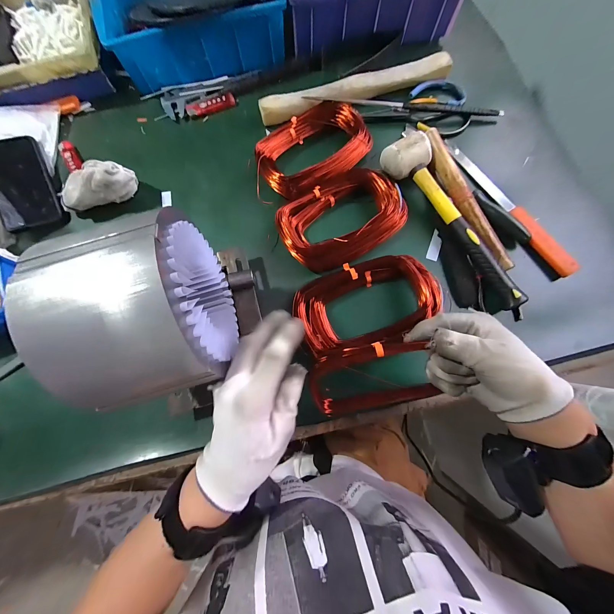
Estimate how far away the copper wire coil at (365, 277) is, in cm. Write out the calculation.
Edge pixels: (294, 315), (439, 284)
Physical size across the line of sight ≈ 19.8 cm
Size in pixels = √((439 − 294)² + (315 − 284)²) = 148 px
Focal length ≈ 260 px
Depth = focal length × physical size ÷ size in pixels = 260 × 19.8 ÷ 148 = 34.8 cm
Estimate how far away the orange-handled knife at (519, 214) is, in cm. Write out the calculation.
Edge pixels: (450, 149), (572, 274)
Physical size across the line of sight ≈ 26.4 cm
Size in pixels = √((572 − 450)² + (274 − 149)²) = 175 px
Depth = focal length × physical size ÷ size in pixels = 260 × 26.4 ÷ 175 = 39.2 cm
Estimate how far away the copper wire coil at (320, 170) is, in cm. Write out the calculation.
Edge pixels: (257, 174), (362, 118)
Physical size across the line of sight ≈ 18.7 cm
Size in pixels = √((362 − 257)² + (174 − 118)²) = 119 px
Depth = focal length × physical size ÷ size in pixels = 260 × 18.7 ÷ 119 = 40.9 cm
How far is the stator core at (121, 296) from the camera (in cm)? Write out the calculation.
Edge pixels: (11, 340), (227, 282)
Physical size across the line of sight ≈ 20.2 cm
Size in pixels = √((227 − 11)² + (340 − 282)²) = 224 px
Depth = focal length × physical size ÷ size in pixels = 260 × 20.2 ÷ 224 = 23.4 cm
